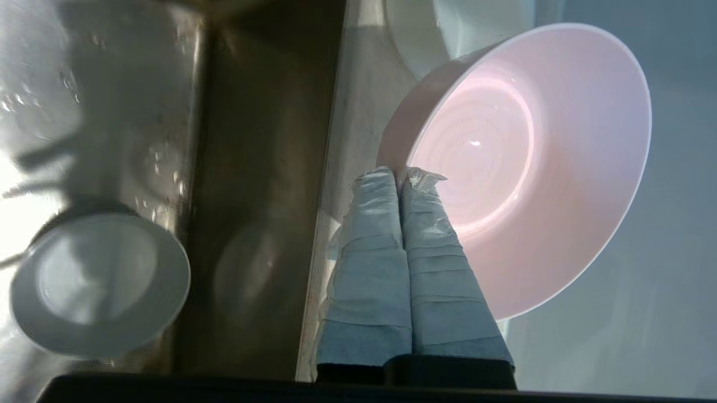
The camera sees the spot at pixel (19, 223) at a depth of 285 mm.
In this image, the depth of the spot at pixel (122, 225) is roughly 328 mm.
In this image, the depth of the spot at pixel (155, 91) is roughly 337 mm.
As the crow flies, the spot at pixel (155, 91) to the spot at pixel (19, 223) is 154 mm.
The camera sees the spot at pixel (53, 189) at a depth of 296 mm.
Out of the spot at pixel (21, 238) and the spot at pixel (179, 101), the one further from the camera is the spot at pixel (179, 101).
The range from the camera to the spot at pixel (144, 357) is 349 mm.
